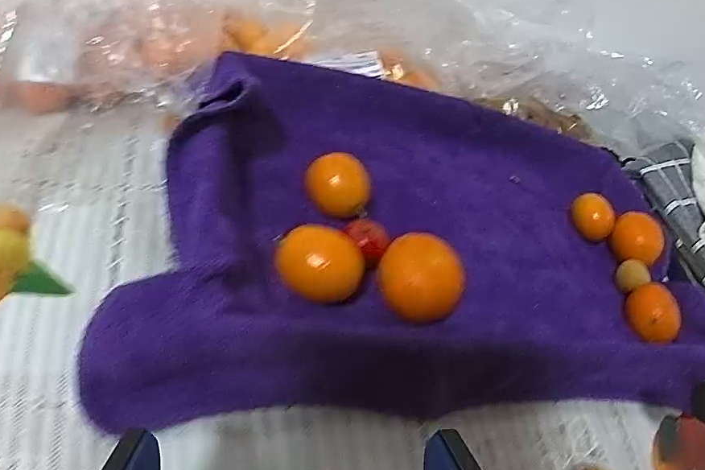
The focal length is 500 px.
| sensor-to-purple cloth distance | 0.155 m |
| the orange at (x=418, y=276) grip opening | 0.039 m |
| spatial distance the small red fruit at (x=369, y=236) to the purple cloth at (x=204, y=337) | 0.101 m |
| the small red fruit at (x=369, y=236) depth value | 0.222 m |
